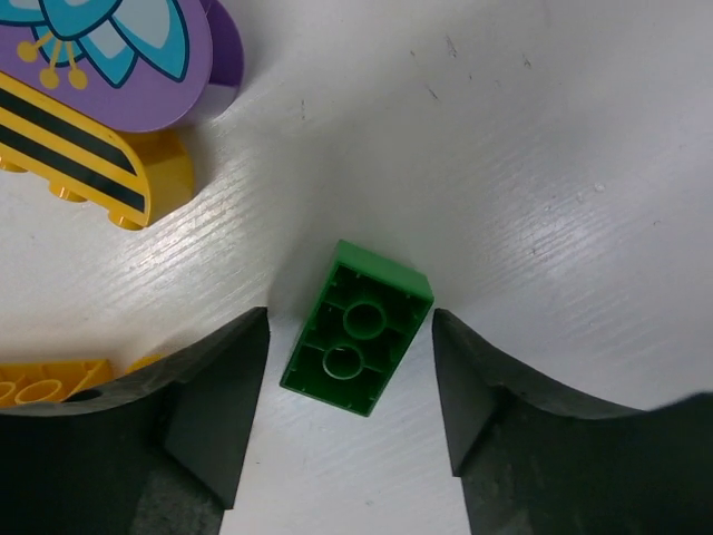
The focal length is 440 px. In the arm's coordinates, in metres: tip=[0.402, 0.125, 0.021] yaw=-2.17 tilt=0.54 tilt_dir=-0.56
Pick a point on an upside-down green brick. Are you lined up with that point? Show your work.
Upside-down green brick: at (357, 329)
Going straight down, the gripper lands at: (349, 320)
Error right in the image ≈ 0.004 m
Error up in the image ≈ 0.004 m
Image right, in the arm's axes = (cos(yaw), sin(yaw)) = (cos(-2.17), sin(-2.17)) = (-0.564, -0.826)
Image up, in the arm's axes = (-sin(yaw), cos(yaw)) = (0.826, -0.564)
Move = error right * image right + error up * image up = 0.004 * (-0.564, -0.826) + 0.004 * (0.826, -0.564) = (0.001, -0.006) m
Target = tip + move = (0.402, 0.125) + (0.001, -0.006) = (0.403, 0.119) m
Distance to move = sqrt(0.001^2 + (-0.006)^2) = 0.006 m
Lined up (within 0.02 m)? 0.006 < 0.02, so yes
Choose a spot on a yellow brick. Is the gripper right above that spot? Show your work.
Yellow brick: at (45, 385)
Going straight down, the gripper lands at: (349, 320)
Error right in the image ≈ -0.105 m
Error up in the image ≈ -0.021 m
Image right, in the arm's axes = (cos(yaw), sin(yaw)) = (cos(-2.17), sin(-2.17)) = (-0.564, -0.826)
Image up, in the arm's axes = (-sin(yaw), cos(yaw)) = (0.826, -0.564)
Move = error right * image right + error up * image up = -0.105 * (-0.564, -0.826) + (-0.021) * (0.826, -0.564) = (0.042, 0.099) m
Target = tip + move = (0.402, 0.125) + (0.042, 0.099) = (0.444, 0.224) m
Distance to move = sqrt(0.042^2 + 0.099^2) = 0.108 m
Lined up (within 0.02 m)? 0.108 >= 0.02, so no
